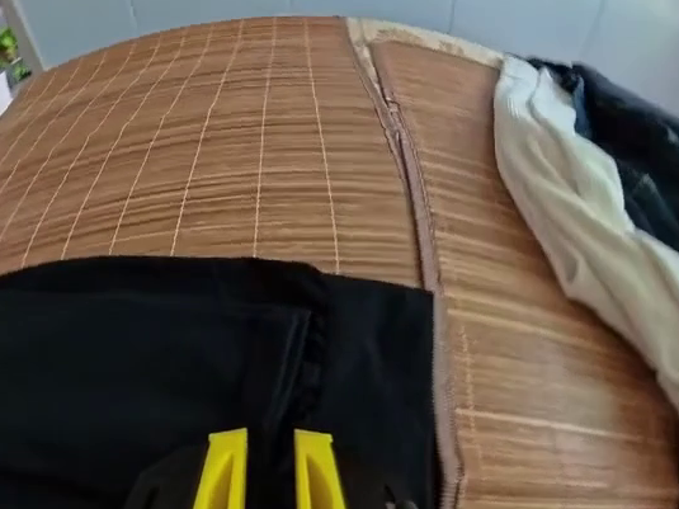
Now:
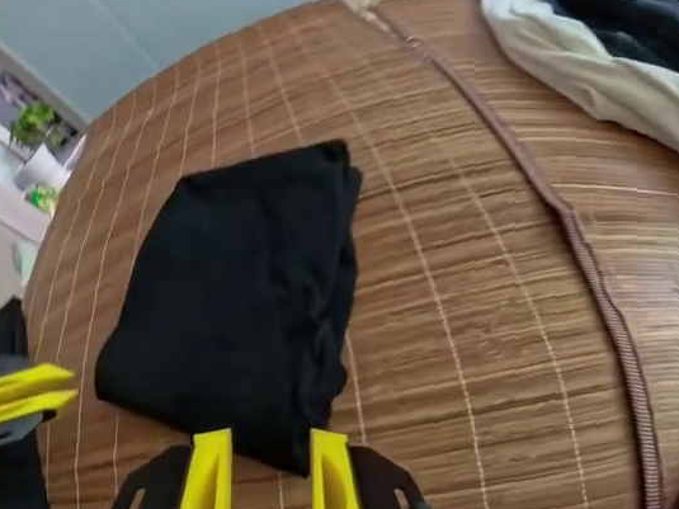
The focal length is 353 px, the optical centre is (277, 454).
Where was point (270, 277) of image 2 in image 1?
[59, 459]
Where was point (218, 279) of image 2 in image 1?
[13, 429]
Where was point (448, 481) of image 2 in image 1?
out of view
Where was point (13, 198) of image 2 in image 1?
out of view
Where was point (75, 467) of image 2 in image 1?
out of view
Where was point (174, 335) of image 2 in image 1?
out of view
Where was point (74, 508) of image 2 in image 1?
out of view
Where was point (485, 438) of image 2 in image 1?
out of view
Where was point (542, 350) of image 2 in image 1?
out of view
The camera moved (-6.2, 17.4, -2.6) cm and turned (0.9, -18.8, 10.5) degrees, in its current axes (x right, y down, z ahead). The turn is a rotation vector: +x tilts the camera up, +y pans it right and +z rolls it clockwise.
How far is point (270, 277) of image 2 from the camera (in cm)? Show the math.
Same point in image 1: (59, 459)
Lens distortion: too large to triangulate
Estimated depth ≈ 27.3 cm
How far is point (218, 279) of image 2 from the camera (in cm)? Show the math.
Same point in image 1: (13, 429)
Lens distortion: too large to triangulate
Estimated depth ≈ 29.9 cm
